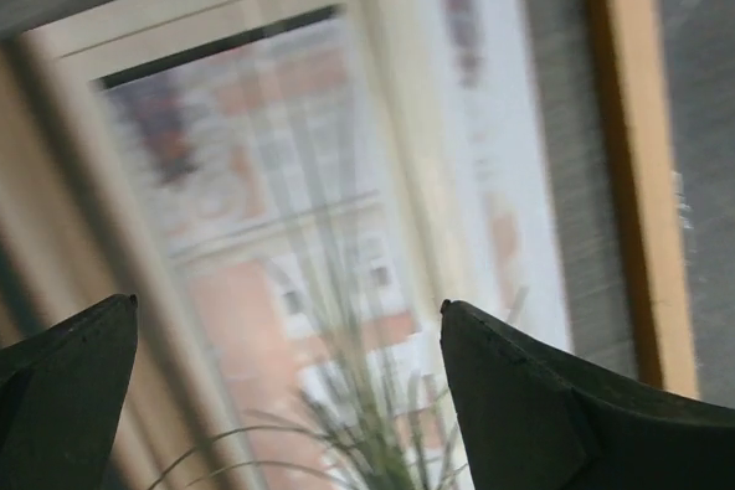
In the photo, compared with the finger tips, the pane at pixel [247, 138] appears higher.
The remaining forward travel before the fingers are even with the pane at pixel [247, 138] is 9.0 centimetres.
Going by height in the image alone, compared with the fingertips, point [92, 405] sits lower.
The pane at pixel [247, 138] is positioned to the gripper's left.
